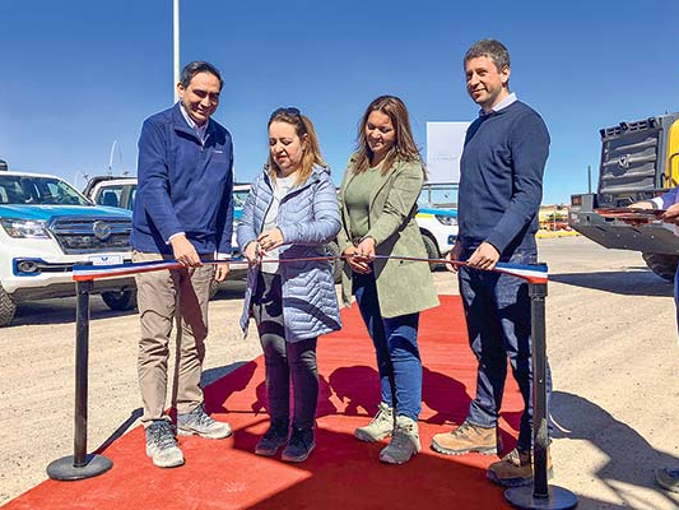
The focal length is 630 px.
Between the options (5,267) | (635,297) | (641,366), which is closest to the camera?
(641,366)

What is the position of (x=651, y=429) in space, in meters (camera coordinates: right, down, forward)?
(1.91, 1.06, 3.82)

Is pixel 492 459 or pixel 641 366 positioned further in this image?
pixel 641 366

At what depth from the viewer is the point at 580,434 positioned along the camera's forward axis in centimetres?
377

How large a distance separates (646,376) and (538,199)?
113 inches

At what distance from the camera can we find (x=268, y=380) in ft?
11.3

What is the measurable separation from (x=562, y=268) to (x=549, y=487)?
11.9 m

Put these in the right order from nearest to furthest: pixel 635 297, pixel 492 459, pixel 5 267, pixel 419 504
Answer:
pixel 419 504, pixel 492 459, pixel 5 267, pixel 635 297

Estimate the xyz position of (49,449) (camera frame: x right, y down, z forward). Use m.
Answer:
(-1.65, 1.11, 3.58)

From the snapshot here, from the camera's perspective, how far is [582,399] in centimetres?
446

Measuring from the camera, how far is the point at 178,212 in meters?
3.48

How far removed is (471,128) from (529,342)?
1174 mm

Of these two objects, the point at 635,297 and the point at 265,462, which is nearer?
the point at 265,462

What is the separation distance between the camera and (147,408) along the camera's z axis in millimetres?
3451

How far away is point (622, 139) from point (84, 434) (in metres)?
9.32

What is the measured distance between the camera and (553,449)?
3545 millimetres

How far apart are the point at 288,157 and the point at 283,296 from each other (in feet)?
2.40

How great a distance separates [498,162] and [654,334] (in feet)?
15.1

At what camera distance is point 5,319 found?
7274 mm

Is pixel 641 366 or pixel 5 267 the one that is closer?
pixel 641 366

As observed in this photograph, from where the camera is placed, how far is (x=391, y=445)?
3.35 metres

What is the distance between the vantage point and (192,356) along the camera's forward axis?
3786mm

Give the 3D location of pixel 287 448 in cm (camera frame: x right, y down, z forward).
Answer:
(-28, 103, 335)
